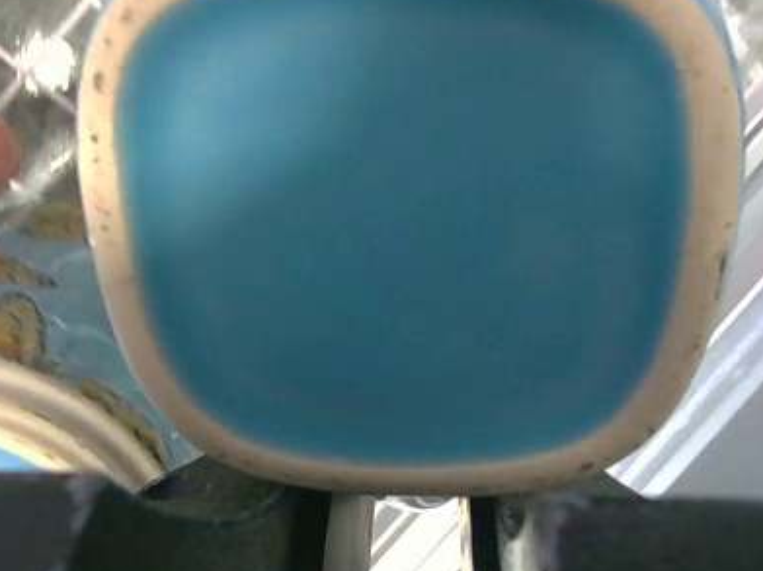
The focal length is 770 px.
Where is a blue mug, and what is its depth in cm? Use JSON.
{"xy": [410, 106], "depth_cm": 6.0}
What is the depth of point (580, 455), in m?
0.071
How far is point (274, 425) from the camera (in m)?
0.072
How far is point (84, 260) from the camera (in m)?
0.163
